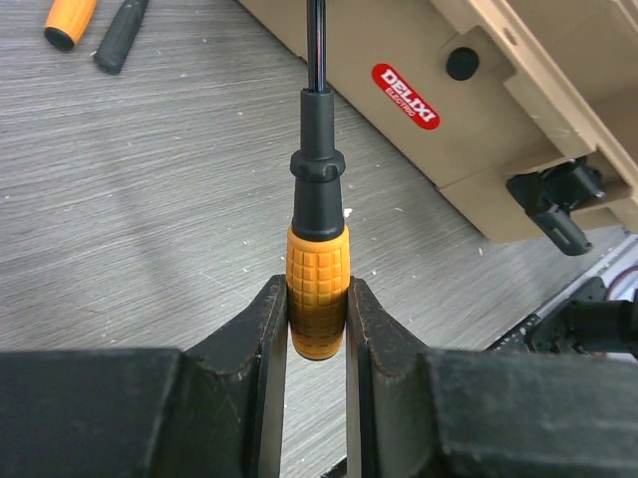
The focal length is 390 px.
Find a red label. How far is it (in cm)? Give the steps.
Location: (386, 77)
Opposite edges: (375, 66), (436, 127)
Span in pixels = √((436 − 375)² + (127 − 66)²) = 86 px
Real span ≈ 7.8 cm
Depth = focal length × real span ÷ span in pixels = 390 × 7.8 ÷ 86 = 35.4 cm
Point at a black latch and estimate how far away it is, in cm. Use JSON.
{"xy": [550, 193], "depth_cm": 31.2}
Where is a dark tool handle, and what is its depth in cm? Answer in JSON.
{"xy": [112, 54], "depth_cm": 28.3}
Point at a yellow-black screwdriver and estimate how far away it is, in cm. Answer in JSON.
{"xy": [317, 261], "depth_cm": 12.1}
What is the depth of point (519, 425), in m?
0.031
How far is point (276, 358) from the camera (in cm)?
11.2
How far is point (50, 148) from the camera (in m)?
0.261
